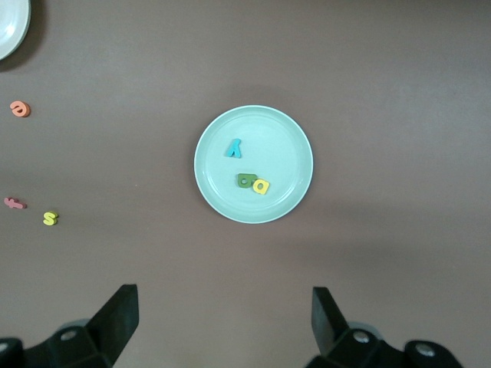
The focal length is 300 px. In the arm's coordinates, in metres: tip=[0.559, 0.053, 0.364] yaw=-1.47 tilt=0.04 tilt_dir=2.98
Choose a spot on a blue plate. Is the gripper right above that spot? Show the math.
Blue plate: at (273, 151)
Spot straight below the gripper: (241, 187)
Offset right in the image: about 0.055 m
Offset up in the image: about 0.062 m
Image right, in the arm's axes = (cos(yaw), sin(yaw)) = (cos(-1.47), sin(-1.47)) = (0.101, -0.995)
Image up, in the arm's axes = (-sin(yaw), cos(yaw)) = (0.995, 0.101)
Move = offset right * image right + offset up * image up = 0.055 * (0.101, -0.995) + 0.062 * (0.995, 0.101) = (0.067, -0.048) m
New position = tip + move = (0.559, 0.053) + (0.067, -0.048) = (0.626, 0.005) m
Length of the move = sqrt(0.067^2 + (-0.048)^2) = 0.082 m
Lined up (within 0.02 m)? 0.082 >= 0.02, so no
